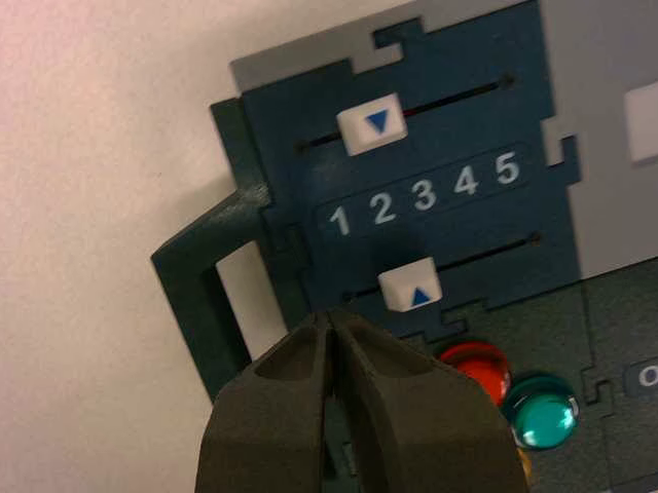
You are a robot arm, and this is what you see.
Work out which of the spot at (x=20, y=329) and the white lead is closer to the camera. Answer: There isn't a white lead in this view.
What's the as-the-crow-flies distance from the spot at (x=397, y=356) to the handle seen at (x=195, y=277)? Use cm. Round it. Answer: About 8 cm apart.
Where in the image do you see the bottom slider, and how far from the camera (in cm)? Answer: (x=409, y=285), 15 cm
Is a twin white slider in the frame? Yes or no? Answer: yes
